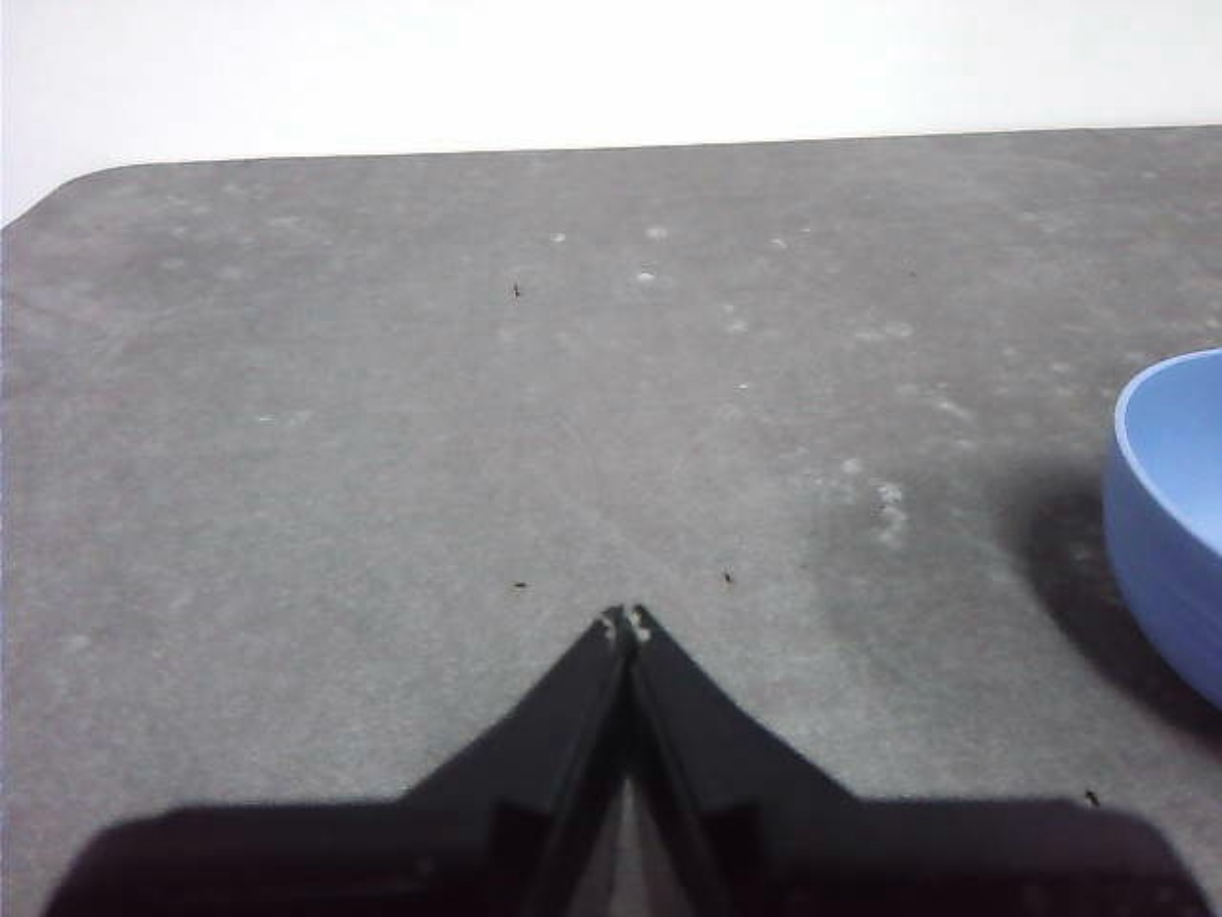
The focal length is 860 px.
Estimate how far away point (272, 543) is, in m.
0.321
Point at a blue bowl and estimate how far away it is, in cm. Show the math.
Location: (1165, 463)
Endpoints: (1162, 363), (1162, 654)
Apparent size = 654 - 363 = 291 px
Actual size ≈ 9.3 cm
Distance = focal length · actual size / apparent size = 860 · 9.3 / 291 = 27.5 cm
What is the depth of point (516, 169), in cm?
69.5
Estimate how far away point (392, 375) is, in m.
0.425
